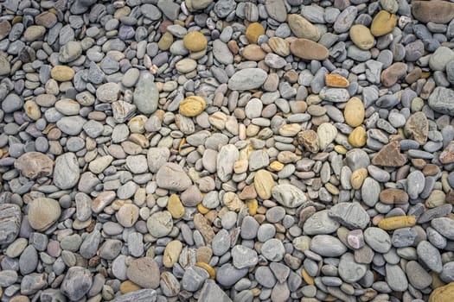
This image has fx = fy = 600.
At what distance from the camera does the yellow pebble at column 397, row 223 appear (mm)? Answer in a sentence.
Measured from the camera, the yellow pebble at column 397, row 223 is 943mm away.
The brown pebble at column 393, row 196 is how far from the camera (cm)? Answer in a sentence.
The brown pebble at column 393, row 196 has a depth from the camera of 95.7cm.
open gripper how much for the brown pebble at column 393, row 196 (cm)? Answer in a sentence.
The width across the brown pebble at column 393, row 196 works out to 2.5cm.
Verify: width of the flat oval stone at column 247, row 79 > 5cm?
no
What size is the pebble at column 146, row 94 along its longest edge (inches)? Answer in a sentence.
The object referred to as the pebble at column 146, row 94 is roughly 2.8in long.
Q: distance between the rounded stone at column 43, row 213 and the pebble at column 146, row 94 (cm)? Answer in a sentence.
Taking depth into account, the rounded stone at column 43, row 213 and the pebble at column 146, row 94 are 27.2cm apart.
